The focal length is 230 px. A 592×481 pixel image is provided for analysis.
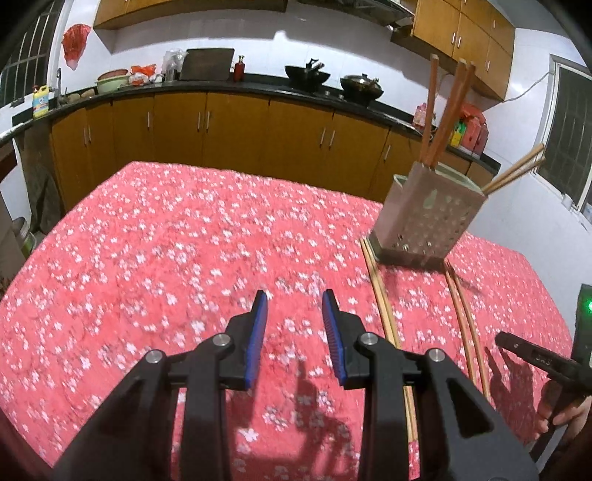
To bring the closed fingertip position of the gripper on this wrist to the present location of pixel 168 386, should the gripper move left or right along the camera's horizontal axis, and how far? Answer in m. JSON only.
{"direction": "left", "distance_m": 0.043}

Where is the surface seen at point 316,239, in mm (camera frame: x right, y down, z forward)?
(29, -3, 305)

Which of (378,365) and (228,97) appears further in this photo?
(228,97)

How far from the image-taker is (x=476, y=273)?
1.095 ft

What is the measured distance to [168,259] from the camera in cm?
21.9

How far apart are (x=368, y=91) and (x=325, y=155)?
58.9 cm

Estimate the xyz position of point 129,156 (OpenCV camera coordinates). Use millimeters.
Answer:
(-1195, -613, 1234)

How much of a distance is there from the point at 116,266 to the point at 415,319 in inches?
13.44

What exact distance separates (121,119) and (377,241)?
5.680 feet

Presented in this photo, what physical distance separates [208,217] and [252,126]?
3.720 ft

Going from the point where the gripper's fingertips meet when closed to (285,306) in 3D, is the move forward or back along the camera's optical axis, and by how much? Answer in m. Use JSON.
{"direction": "forward", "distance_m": 0.081}

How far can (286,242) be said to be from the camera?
285 millimetres

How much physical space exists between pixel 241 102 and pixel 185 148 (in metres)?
0.474

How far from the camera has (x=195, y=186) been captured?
13.55 inches

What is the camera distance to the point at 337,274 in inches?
10.27

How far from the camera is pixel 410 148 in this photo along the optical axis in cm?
129.8

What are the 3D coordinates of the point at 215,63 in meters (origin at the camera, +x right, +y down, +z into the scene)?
(-0.624, -1.393, 1.299)

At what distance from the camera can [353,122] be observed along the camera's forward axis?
3.957 feet

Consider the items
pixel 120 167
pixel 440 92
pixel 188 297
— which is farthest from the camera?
pixel 440 92

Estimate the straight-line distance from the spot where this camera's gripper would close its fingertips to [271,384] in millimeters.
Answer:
79

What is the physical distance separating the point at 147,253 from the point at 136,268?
25mm

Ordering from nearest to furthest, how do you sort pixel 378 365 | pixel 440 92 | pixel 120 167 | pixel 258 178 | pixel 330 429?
1. pixel 378 365
2. pixel 330 429
3. pixel 258 178
4. pixel 120 167
5. pixel 440 92

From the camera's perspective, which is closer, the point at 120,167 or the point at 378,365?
the point at 378,365

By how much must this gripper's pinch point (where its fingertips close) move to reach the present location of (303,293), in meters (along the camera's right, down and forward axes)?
(0.009, 0.019, 0.097)

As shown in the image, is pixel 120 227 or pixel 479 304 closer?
pixel 120 227

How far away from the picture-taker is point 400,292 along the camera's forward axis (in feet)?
0.840

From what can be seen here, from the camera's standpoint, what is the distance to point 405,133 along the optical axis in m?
1.233
